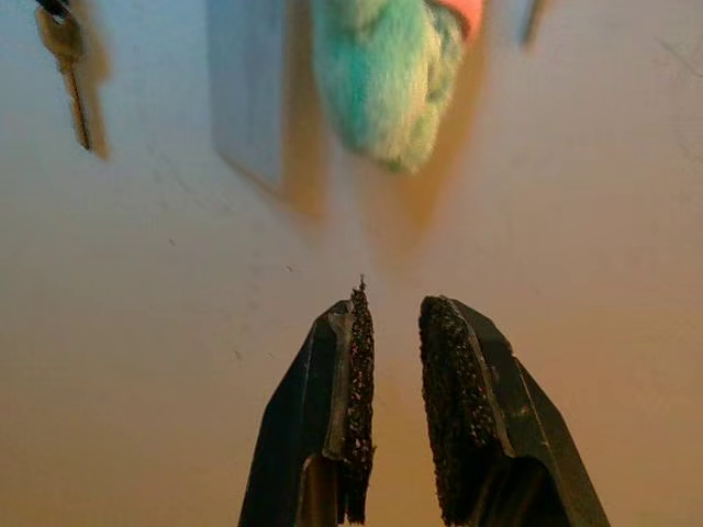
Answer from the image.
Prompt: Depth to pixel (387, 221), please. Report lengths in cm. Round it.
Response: About 21 centimeters

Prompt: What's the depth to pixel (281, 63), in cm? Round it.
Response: About 18 centimeters

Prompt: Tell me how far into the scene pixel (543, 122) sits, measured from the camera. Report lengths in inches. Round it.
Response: About 7 inches

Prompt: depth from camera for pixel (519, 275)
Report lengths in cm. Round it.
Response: About 22 centimeters

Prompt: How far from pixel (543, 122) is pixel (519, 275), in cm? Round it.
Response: About 7 centimeters

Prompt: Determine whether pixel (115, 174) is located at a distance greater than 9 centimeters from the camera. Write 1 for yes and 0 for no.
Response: 1

